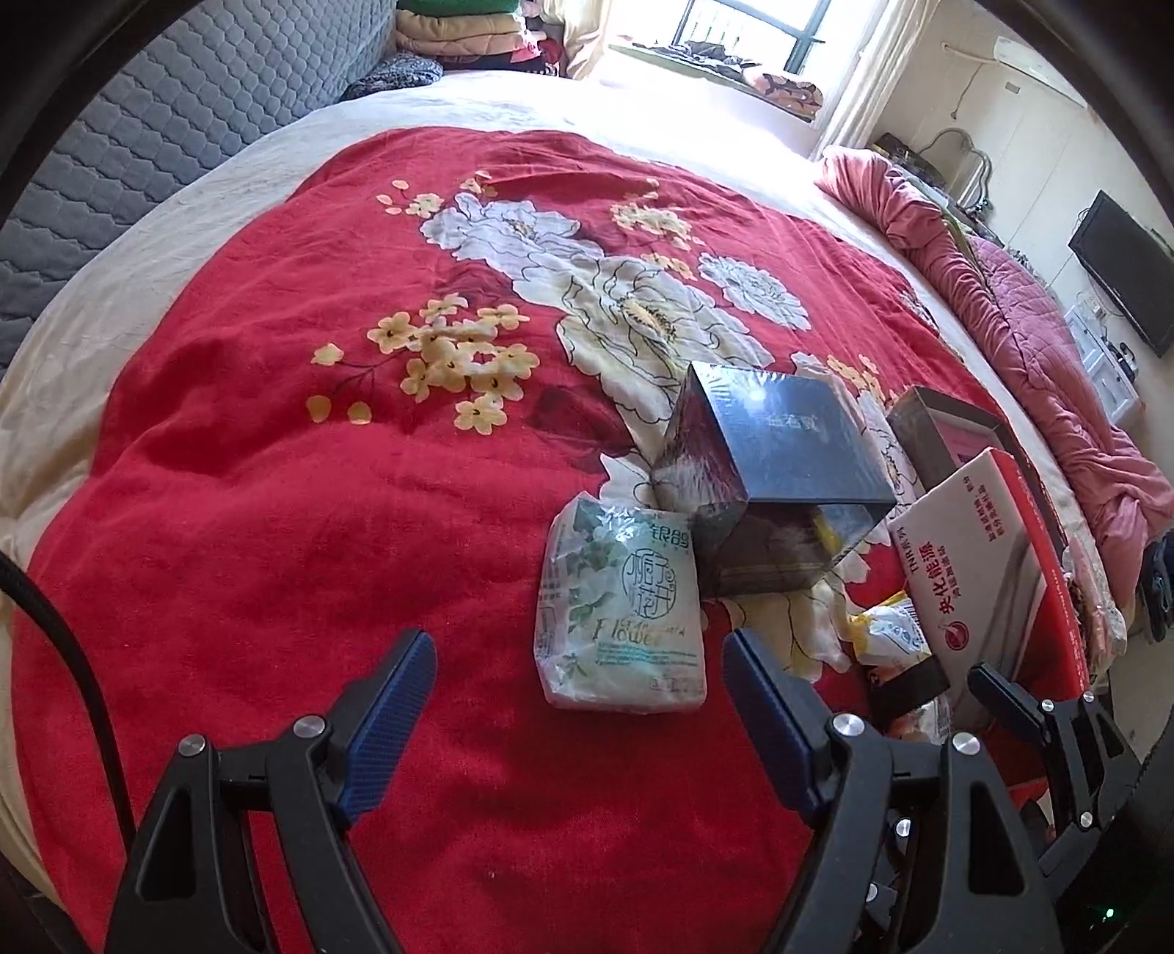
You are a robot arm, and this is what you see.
* **the pale green tissue pack at (621,609) width across (inches):** 2.3
* **distance camera to the red floral blanket at (293,478) (inches):** 6.1
